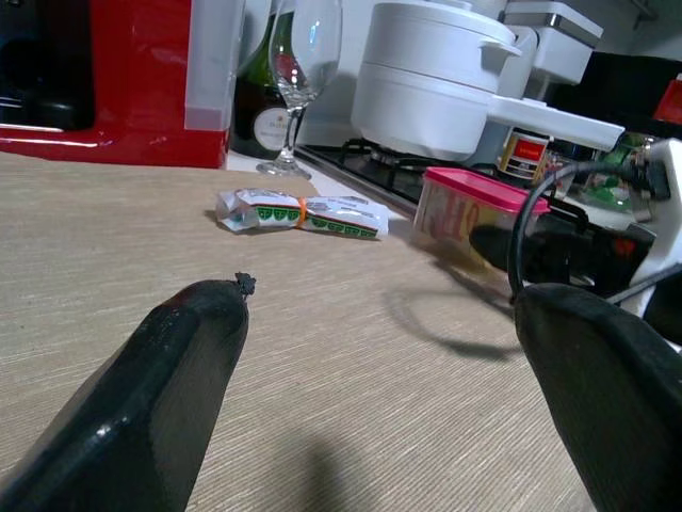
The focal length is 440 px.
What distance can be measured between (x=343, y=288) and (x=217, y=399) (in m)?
0.189

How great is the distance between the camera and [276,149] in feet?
1.840

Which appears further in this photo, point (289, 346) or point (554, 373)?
point (289, 346)

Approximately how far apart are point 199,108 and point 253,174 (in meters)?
0.078

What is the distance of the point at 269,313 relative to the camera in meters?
0.227

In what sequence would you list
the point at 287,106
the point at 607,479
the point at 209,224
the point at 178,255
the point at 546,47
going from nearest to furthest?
the point at 607,479, the point at 178,255, the point at 209,224, the point at 287,106, the point at 546,47

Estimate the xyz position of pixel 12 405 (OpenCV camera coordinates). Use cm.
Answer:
(-11.0, 4.9, 14.2)

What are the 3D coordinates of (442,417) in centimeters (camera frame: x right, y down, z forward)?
(4.1, 6.8, 18.3)

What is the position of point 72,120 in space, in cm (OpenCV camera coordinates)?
(-21.2, -10.5, 33.4)

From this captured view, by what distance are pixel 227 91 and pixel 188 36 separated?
0.059 m

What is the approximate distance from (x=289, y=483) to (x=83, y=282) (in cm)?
14.9

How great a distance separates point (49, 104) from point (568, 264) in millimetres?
397

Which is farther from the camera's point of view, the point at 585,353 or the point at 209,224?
the point at 209,224

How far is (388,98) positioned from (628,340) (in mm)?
526

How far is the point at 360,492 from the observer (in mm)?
141

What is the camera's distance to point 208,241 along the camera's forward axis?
29.2cm

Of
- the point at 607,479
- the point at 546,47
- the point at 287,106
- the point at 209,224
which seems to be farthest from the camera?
the point at 546,47

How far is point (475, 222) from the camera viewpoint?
0.335m

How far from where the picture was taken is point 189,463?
73 mm

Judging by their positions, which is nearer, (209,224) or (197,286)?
(197,286)

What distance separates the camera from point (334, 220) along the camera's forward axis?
13.77 inches

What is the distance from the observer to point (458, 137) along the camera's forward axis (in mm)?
563

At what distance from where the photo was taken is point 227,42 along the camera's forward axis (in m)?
0.376
